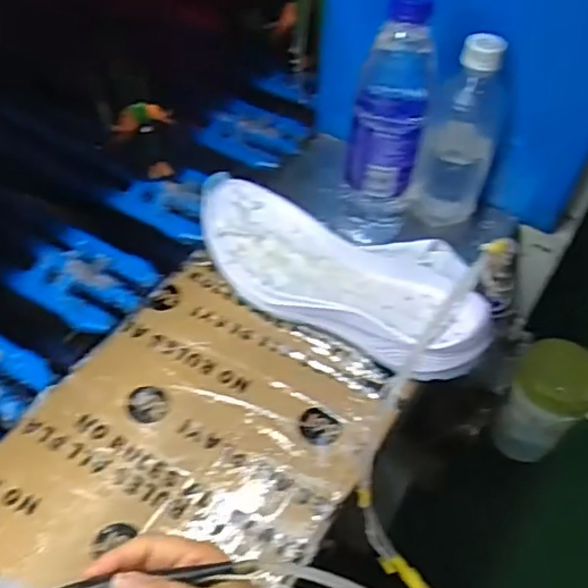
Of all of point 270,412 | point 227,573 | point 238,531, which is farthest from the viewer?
point 270,412

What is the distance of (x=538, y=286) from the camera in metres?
0.738

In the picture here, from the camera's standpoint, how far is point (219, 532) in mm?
446

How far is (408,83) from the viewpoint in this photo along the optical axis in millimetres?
537

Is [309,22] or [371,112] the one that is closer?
[371,112]

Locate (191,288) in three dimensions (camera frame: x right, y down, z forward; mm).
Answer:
(-92, -4, 590)

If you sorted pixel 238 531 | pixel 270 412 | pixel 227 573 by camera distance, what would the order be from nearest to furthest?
pixel 227 573, pixel 238 531, pixel 270 412

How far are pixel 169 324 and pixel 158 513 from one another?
168 millimetres

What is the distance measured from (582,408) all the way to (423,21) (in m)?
0.366

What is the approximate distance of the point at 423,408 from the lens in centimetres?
68.8

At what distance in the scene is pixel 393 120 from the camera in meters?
0.545

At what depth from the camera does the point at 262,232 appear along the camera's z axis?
0.604 metres

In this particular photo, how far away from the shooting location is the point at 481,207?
69.8 centimetres

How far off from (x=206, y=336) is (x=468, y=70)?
1.033ft

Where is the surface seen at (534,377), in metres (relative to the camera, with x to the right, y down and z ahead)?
(0.223, 0.078, 0.605)

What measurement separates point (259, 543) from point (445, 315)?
0.202m

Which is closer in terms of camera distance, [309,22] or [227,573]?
[227,573]

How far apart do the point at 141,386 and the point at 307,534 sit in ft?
0.577

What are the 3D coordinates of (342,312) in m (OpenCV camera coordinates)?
(0.040, 0.016, 0.538)

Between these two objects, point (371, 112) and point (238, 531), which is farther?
point (371, 112)

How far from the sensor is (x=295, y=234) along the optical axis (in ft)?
2.007

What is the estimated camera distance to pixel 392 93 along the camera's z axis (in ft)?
1.753

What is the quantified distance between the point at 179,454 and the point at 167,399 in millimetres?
50
